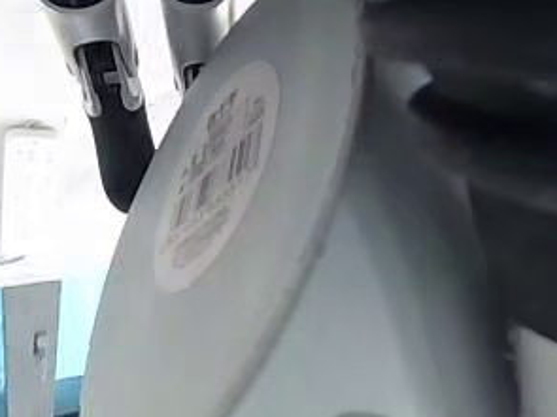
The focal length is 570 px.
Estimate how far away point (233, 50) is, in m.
0.114
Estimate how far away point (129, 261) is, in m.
0.123
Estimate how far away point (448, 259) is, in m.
0.076
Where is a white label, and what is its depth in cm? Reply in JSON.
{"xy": [233, 138], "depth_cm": 9.9}
